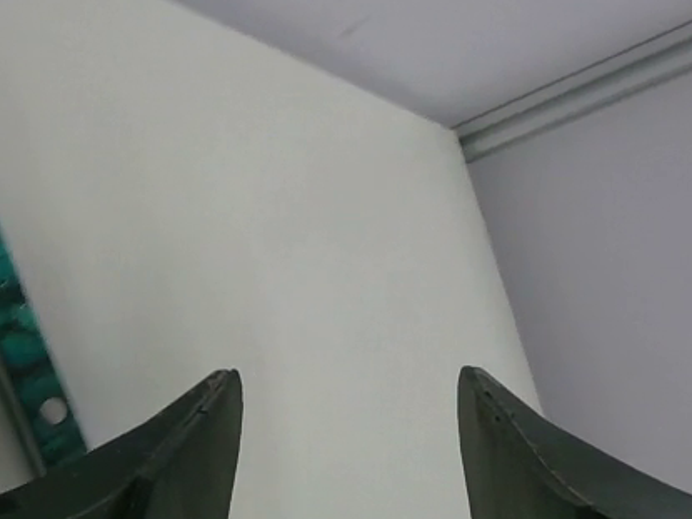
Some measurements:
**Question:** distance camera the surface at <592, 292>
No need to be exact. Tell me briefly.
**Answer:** Its depth is about 55 cm.

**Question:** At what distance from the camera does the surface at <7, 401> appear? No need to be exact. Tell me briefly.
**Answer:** Looks like 15 cm.

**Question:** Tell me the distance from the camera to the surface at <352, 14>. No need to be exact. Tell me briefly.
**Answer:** Roughly 34 cm from the viewpoint.

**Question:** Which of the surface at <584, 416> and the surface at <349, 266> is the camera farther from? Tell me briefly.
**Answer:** It's the surface at <584, 416>.

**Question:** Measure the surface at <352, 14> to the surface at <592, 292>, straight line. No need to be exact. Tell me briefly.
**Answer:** I get 33 cm.

